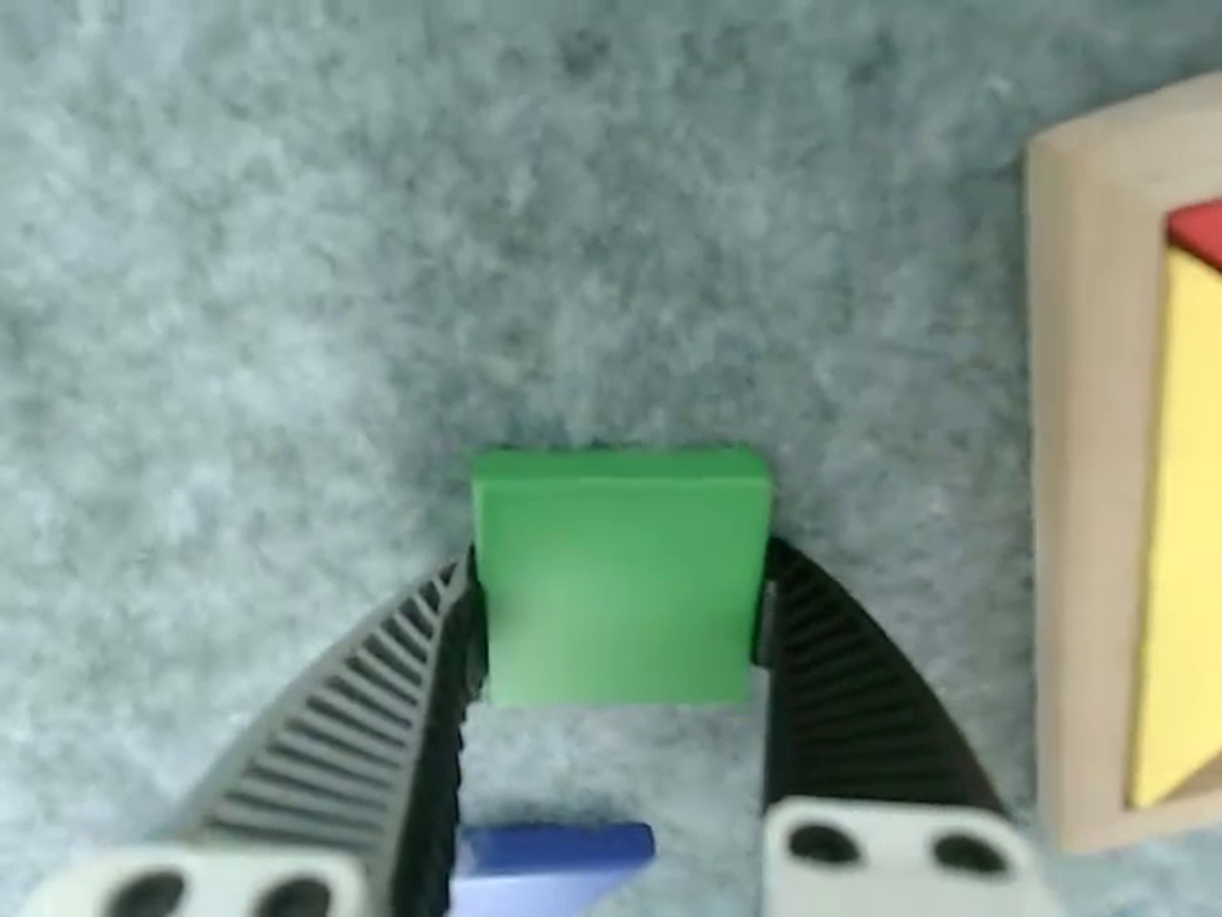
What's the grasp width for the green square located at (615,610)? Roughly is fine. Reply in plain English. The real-world width of the green square located at (615,610) is close to 4 centimeters.
